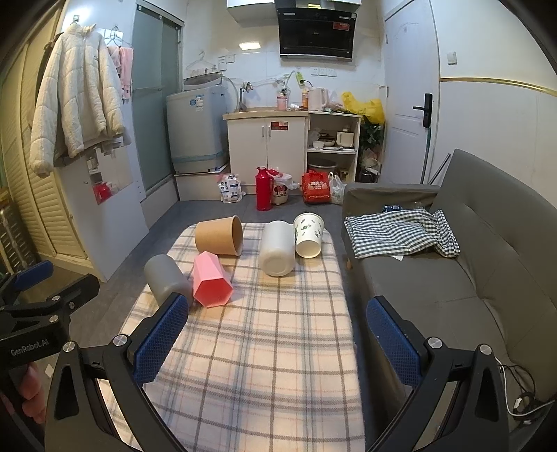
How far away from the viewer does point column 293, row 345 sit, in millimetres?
290 millimetres
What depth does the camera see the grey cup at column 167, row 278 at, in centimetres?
31.5 centimetres
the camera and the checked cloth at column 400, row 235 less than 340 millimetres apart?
No
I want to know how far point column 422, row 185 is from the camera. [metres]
0.981 metres
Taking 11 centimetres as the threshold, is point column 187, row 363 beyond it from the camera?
Yes
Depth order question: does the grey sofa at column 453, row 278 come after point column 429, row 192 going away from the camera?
No
